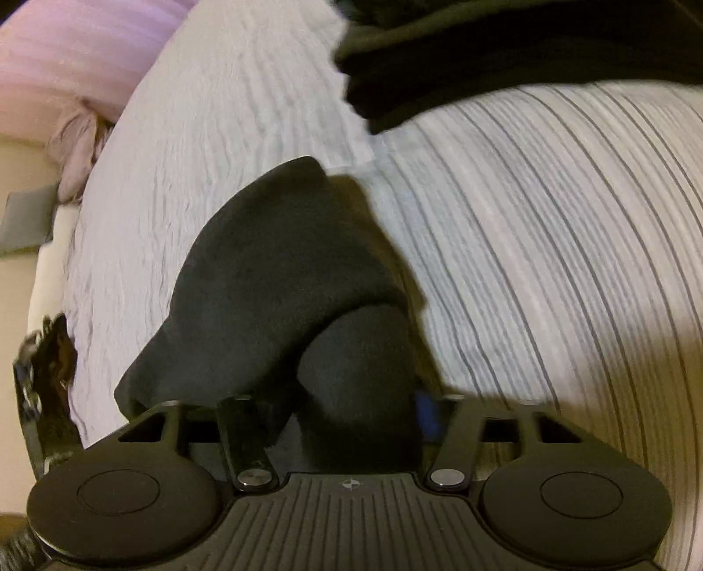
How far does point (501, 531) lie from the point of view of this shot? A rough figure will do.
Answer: Roughly 37 mm
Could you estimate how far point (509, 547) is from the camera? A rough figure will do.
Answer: Roughly 34 mm
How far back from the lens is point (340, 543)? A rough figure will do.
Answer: Roughly 39 mm
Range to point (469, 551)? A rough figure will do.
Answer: Roughly 34 mm
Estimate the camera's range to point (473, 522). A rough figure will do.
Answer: Roughly 40 mm
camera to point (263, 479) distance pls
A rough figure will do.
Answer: Roughly 54 mm
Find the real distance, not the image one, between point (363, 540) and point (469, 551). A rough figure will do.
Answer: Roughly 16 mm
